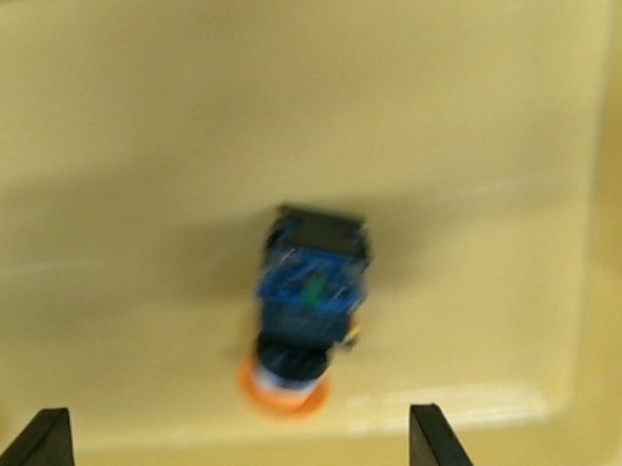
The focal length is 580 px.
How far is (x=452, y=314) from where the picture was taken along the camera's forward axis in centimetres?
23.9

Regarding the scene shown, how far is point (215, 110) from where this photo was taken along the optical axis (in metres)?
0.193

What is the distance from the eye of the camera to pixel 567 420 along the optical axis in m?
0.259

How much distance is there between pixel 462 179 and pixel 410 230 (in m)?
0.027

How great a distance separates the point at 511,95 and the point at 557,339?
0.363ft

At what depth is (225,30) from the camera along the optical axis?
7.01 inches

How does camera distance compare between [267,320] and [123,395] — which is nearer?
[267,320]

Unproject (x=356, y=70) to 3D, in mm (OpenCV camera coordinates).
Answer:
(14, -53, 184)

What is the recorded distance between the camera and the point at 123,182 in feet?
0.686

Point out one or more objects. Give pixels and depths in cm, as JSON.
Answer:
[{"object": "orange-yellow-capped button", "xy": [310, 280], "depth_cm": 19.8}, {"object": "tray floor", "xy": [98, 148], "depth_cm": 20.2}]

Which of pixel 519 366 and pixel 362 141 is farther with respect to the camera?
pixel 519 366

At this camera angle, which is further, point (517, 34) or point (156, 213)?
point (156, 213)

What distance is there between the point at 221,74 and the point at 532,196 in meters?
0.117

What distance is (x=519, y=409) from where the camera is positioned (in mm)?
268

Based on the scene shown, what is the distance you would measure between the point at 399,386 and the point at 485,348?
42 mm

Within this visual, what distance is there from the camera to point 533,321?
0.240 metres

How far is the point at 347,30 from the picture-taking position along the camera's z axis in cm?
17.7

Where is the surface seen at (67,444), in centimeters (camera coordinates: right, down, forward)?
(-6.3, 5.5, 14.6)
